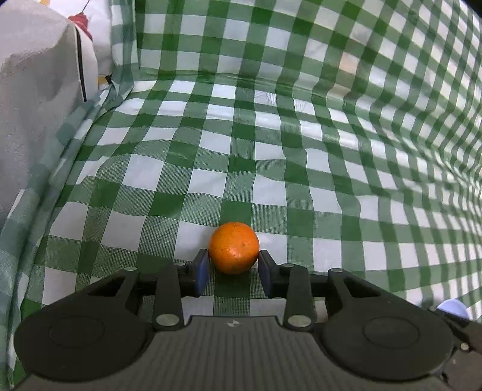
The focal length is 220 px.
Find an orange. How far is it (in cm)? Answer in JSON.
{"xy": [233, 252], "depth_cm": 14.2}
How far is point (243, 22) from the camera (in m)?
0.244
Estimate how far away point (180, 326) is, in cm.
5.7
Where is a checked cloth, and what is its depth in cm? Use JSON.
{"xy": [271, 156], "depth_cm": 24.6}
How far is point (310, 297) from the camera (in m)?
0.072
